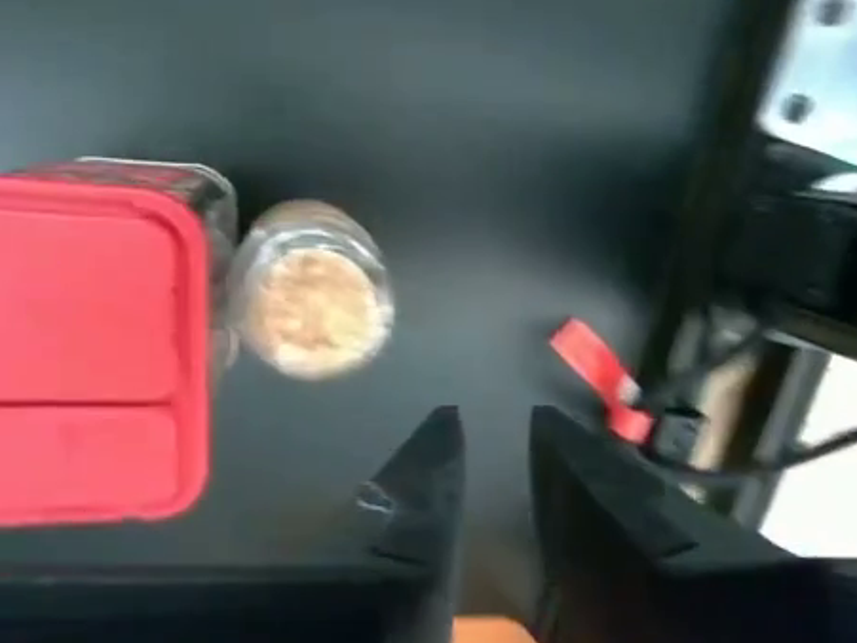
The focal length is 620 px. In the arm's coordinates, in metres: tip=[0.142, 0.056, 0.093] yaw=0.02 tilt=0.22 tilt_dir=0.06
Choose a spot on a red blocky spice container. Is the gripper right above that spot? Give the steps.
Red blocky spice container: pixel (54, 347)
Spot straight below the gripper: (409, 281)
Error right in the picture ≈ -0.077 m
Error up in the picture ≈ 0.015 m (as if seen from straight overhead; perspective puts the point's pixel below the landing spot)
Picture right, in the arm's axes = (cos(yaw), sin(yaw)) = (cos(0.02), sin(0.02)) = (1.000, 0.020)
Picture up, in the arm's axes = (-sin(yaw), cos(yaw)) = (-0.020, 1.000)
Move = error right * picture right + error up * picture up = -0.077 * (1.000, 0.020) + 0.015 * (-0.020, 1.000) = (-0.077, 0.013) m
New position = tip + move = (0.142, 0.056) + (-0.077, 0.013) = (0.065, 0.069) m
Length of the move = sqrt((-0.077)^2 + 0.013^2) = 0.078 m
Lined up (within 0.02 m)? 0.078 >= 0.02, so no
